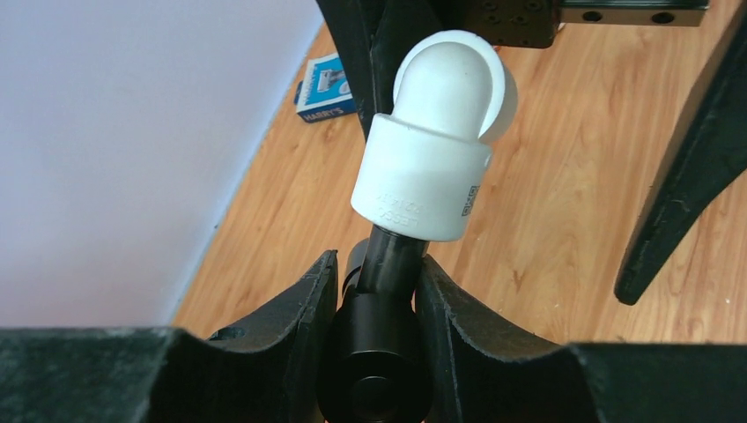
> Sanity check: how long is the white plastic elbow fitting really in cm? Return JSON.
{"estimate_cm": 5.7}
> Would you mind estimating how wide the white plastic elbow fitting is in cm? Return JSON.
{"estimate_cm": 3.0}
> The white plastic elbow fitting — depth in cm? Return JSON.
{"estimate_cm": 10.0}
